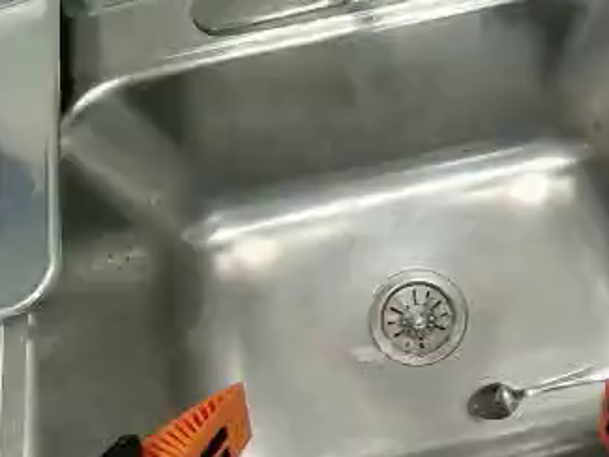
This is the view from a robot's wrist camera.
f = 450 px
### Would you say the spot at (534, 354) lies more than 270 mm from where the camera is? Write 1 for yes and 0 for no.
1

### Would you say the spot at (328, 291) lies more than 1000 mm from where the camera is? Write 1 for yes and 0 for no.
0

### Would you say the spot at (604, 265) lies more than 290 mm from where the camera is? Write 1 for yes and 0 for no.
1

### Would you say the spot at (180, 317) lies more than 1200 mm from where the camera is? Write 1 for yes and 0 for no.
0

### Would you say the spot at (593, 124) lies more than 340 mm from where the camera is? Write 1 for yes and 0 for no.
1

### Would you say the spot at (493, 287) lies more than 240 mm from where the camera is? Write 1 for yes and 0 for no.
1

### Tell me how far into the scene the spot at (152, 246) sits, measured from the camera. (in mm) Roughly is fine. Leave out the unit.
509

